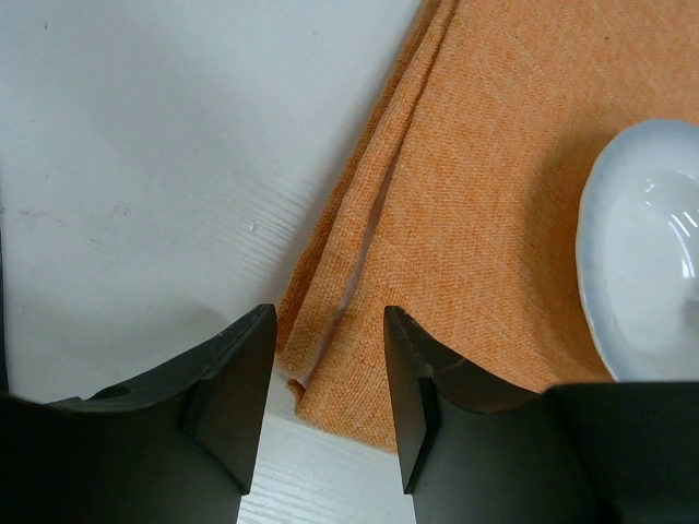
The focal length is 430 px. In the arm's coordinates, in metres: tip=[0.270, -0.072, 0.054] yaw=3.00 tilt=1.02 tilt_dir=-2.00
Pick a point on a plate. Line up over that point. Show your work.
Plate: at (644, 262)
Where the gripper would land: (318, 313)
Error right in the image ≈ 0.226 m
Error up in the image ≈ 0.026 m
Image right, in the arm's axes = (cos(yaw), sin(yaw)) = (cos(3.00), sin(3.00)) = (-0.990, 0.141)
Image up, in the arm's axes = (-sin(yaw), cos(yaw)) = (-0.141, -0.990)
Move = error right × image right + error up × image up = 0.226 × (-0.990, 0.141) + 0.026 × (-0.141, -0.990) = (-0.227, 0.006) m
Target = tip + move = (0.270, -0.072) + (-0.227, 0.006) = (0.043, -0.066) m
Distance to move = √((-0.227)² + 0.006²) = 0.227 m
Already lined up (within 0.02 m)? 0.227 ≥ 0.02, so no
